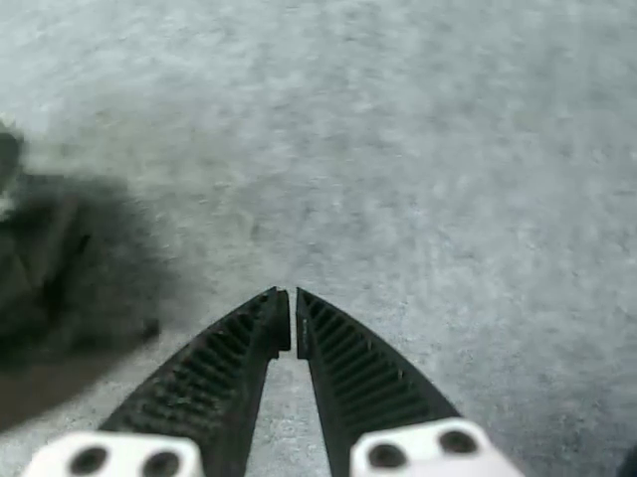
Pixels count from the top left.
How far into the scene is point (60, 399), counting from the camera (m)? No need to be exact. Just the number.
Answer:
0.28
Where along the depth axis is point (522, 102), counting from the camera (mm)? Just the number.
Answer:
234
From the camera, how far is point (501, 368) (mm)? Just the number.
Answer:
258
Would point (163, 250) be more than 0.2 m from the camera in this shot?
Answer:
Yes.
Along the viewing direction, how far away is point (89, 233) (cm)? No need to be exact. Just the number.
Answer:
27
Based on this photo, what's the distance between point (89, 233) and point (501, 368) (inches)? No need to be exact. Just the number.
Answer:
10
